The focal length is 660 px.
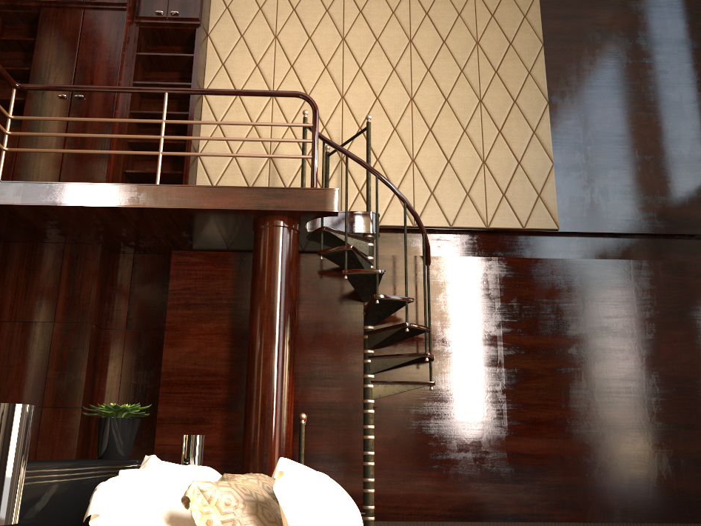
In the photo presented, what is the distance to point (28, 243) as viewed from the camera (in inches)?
195

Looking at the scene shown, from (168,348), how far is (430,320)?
181cm

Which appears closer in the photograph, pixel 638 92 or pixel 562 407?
pixel 562 407

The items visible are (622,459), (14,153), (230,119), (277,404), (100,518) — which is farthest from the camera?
(230,119)

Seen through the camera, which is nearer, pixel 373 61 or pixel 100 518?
pixel 100 518

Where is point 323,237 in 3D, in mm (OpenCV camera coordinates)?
(-186, -179, 4587)

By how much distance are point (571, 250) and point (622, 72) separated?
1766mm

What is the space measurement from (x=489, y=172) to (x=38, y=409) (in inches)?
155

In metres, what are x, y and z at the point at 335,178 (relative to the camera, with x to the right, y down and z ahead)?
(-0.12, -0.71, 5.48)

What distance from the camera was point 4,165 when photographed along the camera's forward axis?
16.2 feet

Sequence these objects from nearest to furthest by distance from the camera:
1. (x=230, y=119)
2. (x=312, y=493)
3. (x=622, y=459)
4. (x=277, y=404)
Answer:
1. (x=312, y=493)
2. (x=277, y=404)
3. (x=622, y=459)
4. (x=230, y=119)

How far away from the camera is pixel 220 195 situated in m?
4.28

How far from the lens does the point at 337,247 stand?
433 centimetres

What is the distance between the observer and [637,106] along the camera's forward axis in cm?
582

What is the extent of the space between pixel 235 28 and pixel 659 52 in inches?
151

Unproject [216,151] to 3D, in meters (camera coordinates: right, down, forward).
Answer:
(-1.13, -0.94, 5.50)

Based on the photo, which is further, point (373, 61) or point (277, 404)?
point (373, 61)

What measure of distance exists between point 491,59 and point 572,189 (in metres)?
1.37

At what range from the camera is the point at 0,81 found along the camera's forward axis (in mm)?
5368

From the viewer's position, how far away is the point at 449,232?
18.0ft

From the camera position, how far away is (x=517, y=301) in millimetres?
4669

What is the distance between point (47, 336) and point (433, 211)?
3124mm

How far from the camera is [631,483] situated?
4352mm
